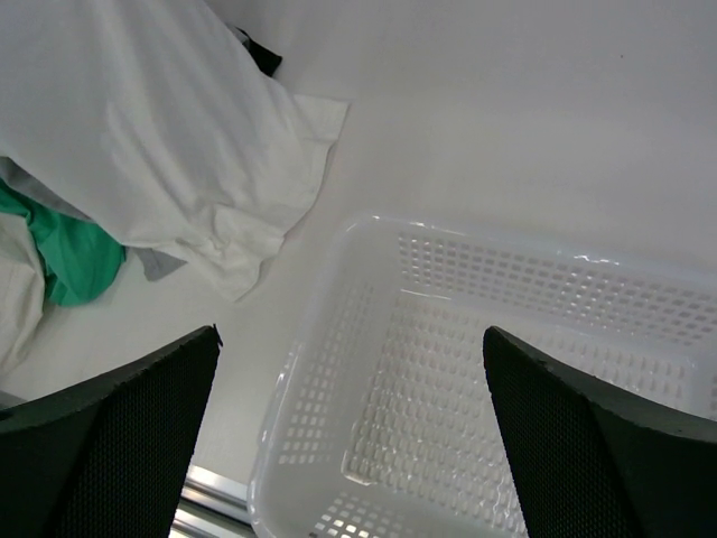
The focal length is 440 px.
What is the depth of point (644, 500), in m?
0.066
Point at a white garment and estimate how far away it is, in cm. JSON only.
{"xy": [20, 269], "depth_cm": 49.3}
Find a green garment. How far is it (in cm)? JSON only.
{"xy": [83, 258], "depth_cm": 49.0}
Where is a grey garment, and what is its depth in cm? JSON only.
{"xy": [158, 263], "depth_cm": 51.3}
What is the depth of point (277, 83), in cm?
54.9
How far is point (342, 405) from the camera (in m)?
0.401
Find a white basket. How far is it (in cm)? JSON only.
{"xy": [382, 445], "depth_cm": 40.2}
